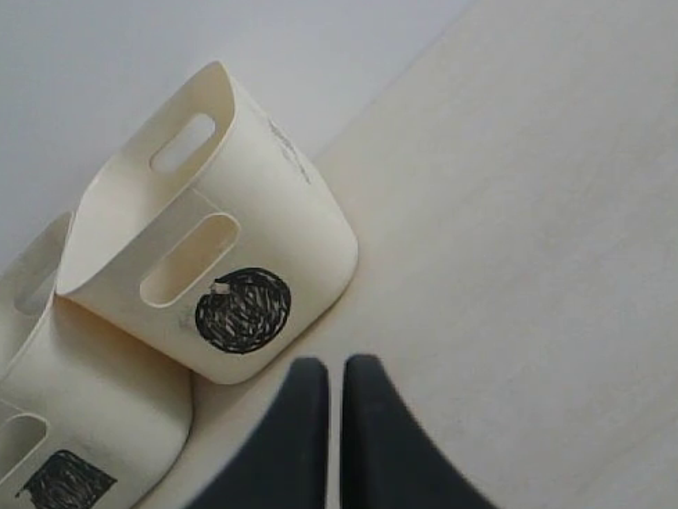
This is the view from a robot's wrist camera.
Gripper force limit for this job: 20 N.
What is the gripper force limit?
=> The gripper force limit is 20 N.
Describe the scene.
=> Two cream-colored bins with cut-out handles sit side by side at the left on a pale surface. One has a black scribbled circle on its front, and the other has a black scribbled shape with straighter edges. Two dark gripper fingers reach in from the bottom, and the right side of the surface is empty.
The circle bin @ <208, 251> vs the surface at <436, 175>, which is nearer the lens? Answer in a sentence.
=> I'd say the circle bin @ <208, 251>.
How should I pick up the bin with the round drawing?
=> Grip it gently by the rim or through a handle cut-out, so its thin wall doesn't get squashed.
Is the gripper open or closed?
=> The gripper looks nearly closed, with only a narrow gap between its dark fingers.
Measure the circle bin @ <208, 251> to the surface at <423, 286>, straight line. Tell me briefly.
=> Best guess: 5.6 inches.
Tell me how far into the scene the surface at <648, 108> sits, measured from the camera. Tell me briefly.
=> 15.7 inches.
